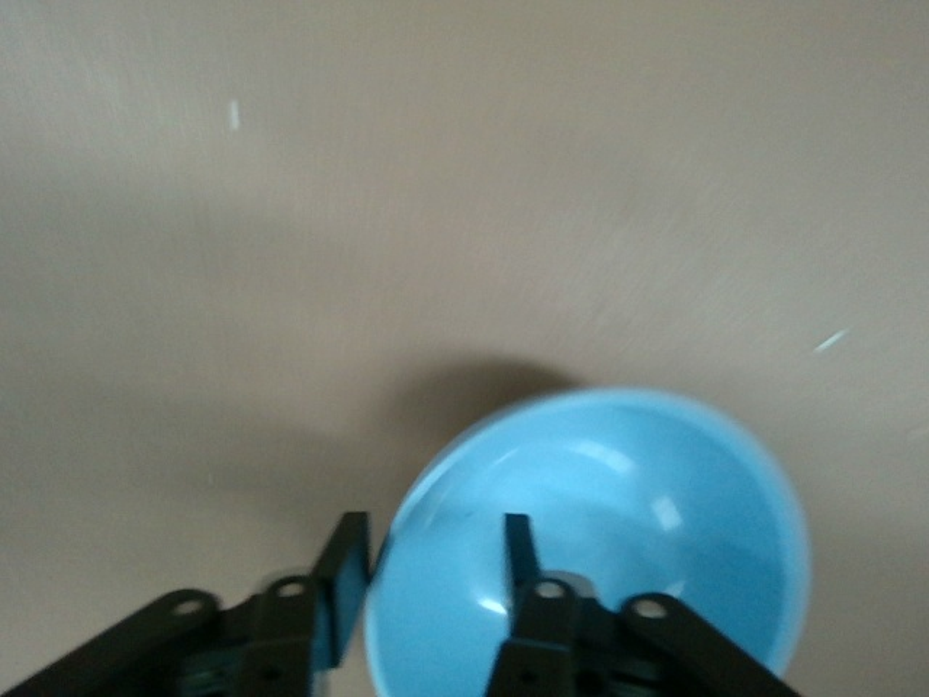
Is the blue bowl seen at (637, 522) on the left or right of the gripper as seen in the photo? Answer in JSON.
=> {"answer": "right"}
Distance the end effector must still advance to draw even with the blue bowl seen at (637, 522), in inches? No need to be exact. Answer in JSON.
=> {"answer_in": 1}
